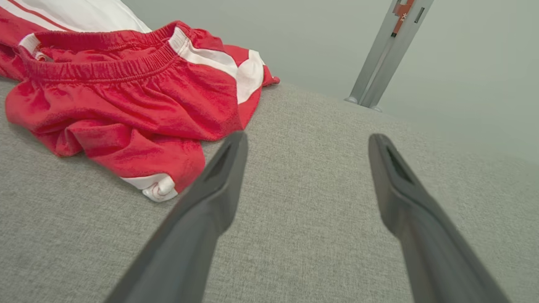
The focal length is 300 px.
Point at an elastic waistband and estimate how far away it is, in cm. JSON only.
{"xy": [91, 72], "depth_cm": 24.1}
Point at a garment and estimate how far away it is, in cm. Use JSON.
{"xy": [126, 94], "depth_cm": 24.2}
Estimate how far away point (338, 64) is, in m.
0.749
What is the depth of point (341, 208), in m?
0.267
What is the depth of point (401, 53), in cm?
71.8
